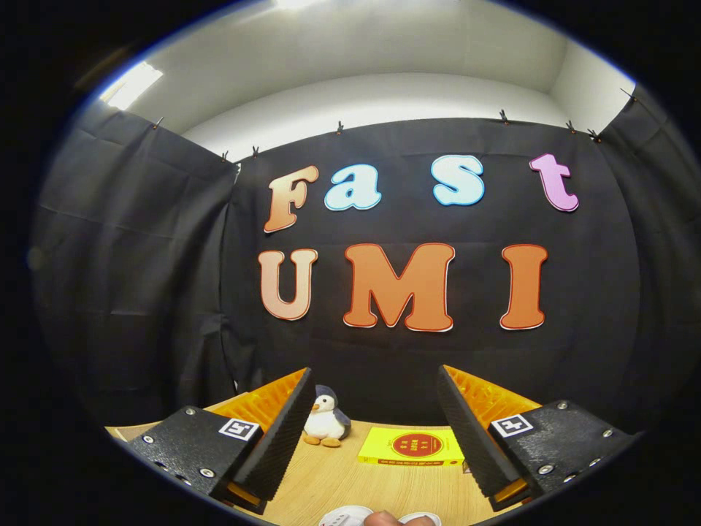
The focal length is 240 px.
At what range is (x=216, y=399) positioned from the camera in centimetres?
86.7

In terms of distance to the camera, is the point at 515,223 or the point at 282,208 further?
the point at 282,208

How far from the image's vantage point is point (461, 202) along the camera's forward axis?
0.723m

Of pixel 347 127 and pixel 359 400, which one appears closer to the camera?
pixel 359 400

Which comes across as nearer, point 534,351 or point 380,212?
point 534,351

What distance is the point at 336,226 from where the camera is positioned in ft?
2.958

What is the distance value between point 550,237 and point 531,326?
341 millimetres

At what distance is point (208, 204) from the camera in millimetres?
1134

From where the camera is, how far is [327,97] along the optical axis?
1.222 m

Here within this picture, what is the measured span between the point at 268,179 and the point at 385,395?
1244mm

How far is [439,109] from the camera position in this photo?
91.4 centimetres

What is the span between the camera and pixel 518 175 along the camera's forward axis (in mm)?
654

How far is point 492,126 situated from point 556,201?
0.464 metres

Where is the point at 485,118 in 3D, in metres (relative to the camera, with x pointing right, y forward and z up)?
(0.562, 0.738, 0.740)

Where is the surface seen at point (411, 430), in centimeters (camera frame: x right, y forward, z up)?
(15.4, 49.4, -53.4)

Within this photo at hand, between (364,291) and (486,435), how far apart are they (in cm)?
74.3

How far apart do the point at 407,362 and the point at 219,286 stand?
3.201 ft

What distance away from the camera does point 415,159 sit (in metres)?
0.825

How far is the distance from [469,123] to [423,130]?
0.696 ft

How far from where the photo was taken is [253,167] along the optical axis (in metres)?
1.245

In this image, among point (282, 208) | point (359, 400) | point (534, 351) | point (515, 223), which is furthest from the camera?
point (282, 208)

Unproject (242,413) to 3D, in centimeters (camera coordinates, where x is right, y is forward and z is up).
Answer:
(-5.3, 8.1, -7.7)

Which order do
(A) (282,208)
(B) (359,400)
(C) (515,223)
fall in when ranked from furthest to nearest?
(A) (282,208) → (B) (359,400) → (C) (515,223)
